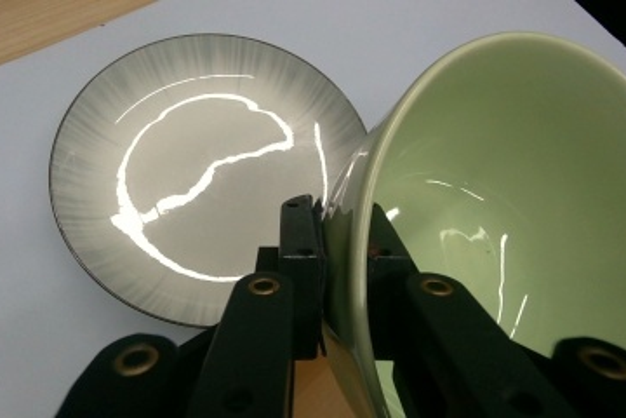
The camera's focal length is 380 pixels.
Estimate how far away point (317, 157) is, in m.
0.25
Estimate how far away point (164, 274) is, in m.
0.21
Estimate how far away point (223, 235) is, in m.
0.22
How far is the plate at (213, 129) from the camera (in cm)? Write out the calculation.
Actual size ≈ 18.0 cm
Edge pixels: (89, 274), (286, 51)
Size in the image = √((286 - 89)² + (274 - 51)²) = 298 px
Distance = focal length × actual size / size in the image = 380 × 18.0 / 298 = 23.0 cm
